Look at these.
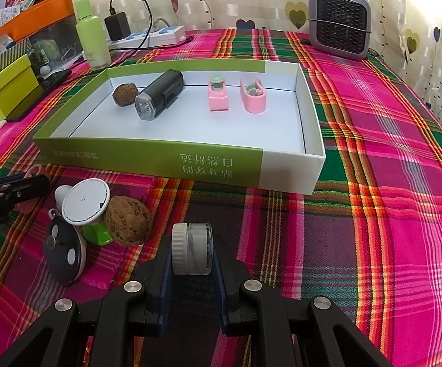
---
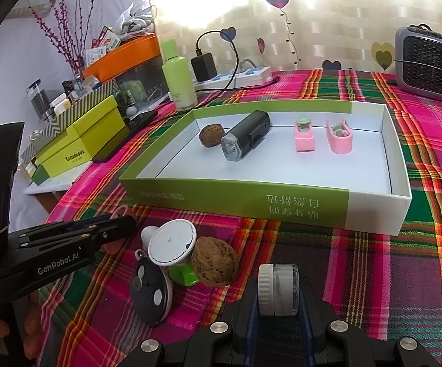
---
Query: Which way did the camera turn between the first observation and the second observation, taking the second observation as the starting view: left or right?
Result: Right.
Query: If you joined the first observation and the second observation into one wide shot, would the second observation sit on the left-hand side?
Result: Yes.
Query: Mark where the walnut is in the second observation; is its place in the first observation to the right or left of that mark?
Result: Left.
